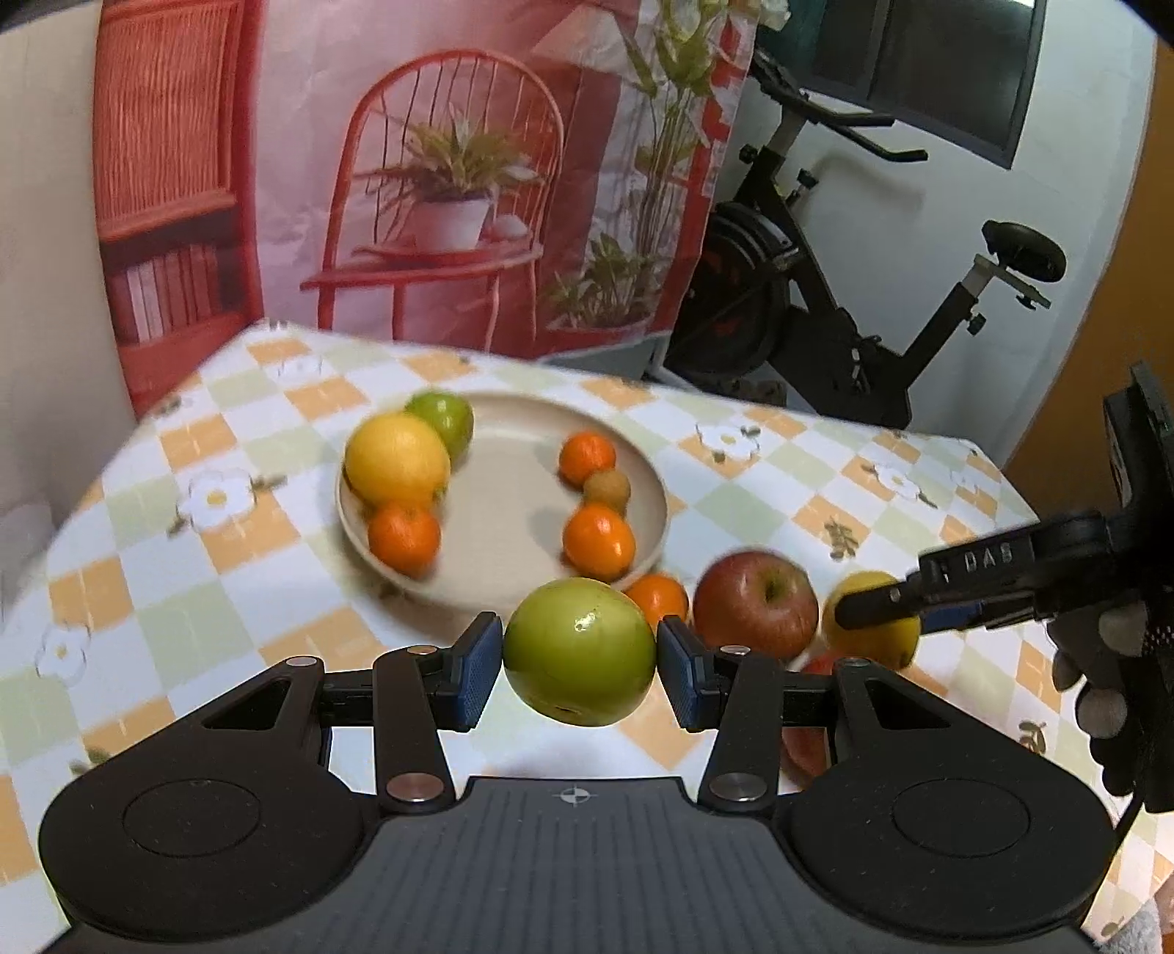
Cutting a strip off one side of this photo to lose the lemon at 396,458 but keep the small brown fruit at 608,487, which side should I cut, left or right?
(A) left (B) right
A
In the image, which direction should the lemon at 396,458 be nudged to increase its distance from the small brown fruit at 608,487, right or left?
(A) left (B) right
A
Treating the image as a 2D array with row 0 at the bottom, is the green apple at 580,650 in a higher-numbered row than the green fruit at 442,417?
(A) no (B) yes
A
